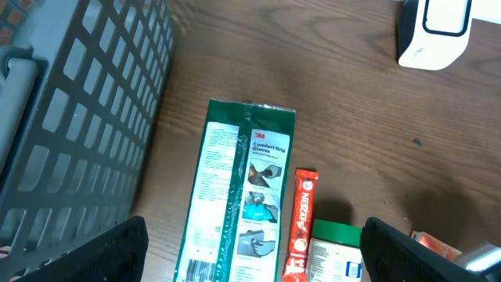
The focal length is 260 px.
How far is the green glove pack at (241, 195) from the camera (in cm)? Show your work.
True span ≈ 12.9 cm
Opposite edges: (192, 190), (282, 200)
Apparent span = √((282 − 192)² + (200 − 190)²) = 91 px
Depth = focal length × true span / apparent span = 260 × 12.9 / 91 = 36.9 cm
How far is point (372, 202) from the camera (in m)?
0.384
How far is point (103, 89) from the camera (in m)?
0.204
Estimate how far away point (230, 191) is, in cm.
36.2
